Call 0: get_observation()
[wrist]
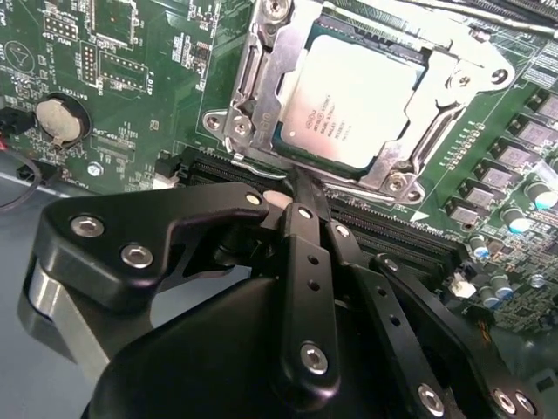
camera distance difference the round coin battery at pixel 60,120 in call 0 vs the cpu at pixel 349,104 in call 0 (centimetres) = 2.4
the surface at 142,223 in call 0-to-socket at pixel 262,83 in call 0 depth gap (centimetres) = 5.2
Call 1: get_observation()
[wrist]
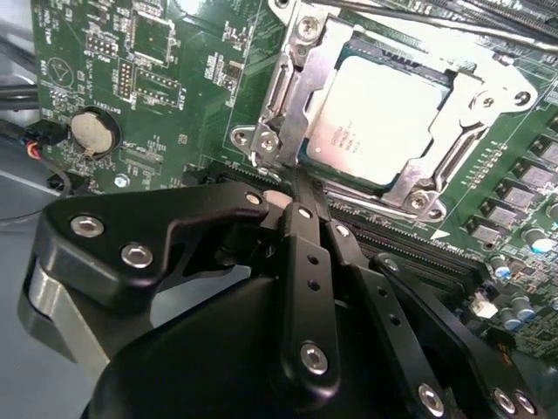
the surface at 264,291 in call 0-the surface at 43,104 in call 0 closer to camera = surface at 264,291 in call 0
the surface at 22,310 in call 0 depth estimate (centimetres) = 7.5
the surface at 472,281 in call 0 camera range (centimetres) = 15.9
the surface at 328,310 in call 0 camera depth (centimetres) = 7.7
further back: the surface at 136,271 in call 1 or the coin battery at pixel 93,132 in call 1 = coin battery at pixel 93,132 in call 1
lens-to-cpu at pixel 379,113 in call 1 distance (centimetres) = 13.1
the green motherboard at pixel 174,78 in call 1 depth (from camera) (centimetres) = 14.5
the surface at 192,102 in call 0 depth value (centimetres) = 14.5
